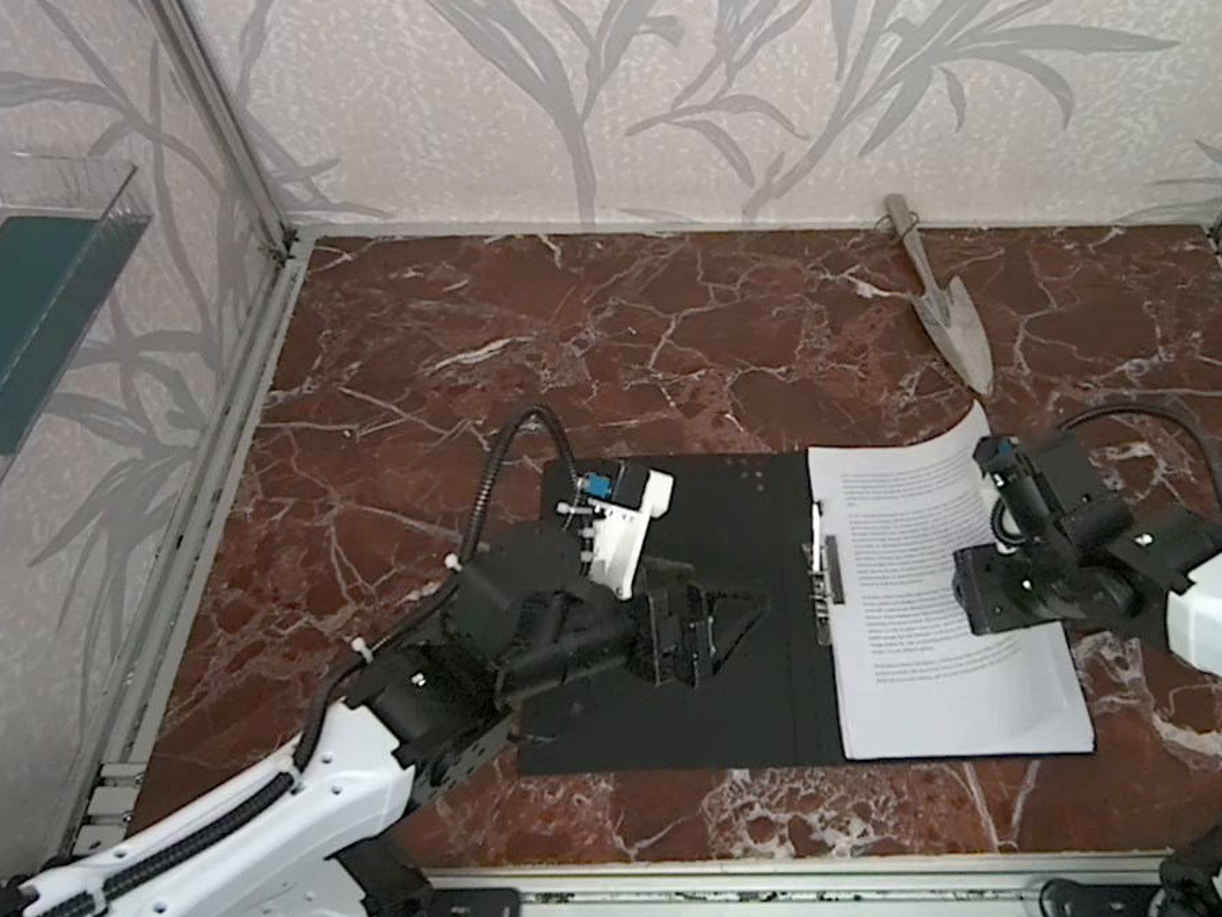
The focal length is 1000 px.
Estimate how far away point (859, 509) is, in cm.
98.9
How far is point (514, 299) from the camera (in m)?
1.178
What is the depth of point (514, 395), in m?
1.083
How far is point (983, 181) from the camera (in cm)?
123.9
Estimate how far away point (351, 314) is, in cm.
116.9
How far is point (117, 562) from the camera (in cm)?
95.9
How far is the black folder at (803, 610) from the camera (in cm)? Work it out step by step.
Real span ≈ 30.2 cm
Opposite edges: (799, 452), (807, 767)
Span in the image = √((807 − 799)² + (767 − 452)²) = 315 px
Distance = focal length × real span ÷ span in the image = 1000 × 30.2 ÷ 315 = 95.9 cm
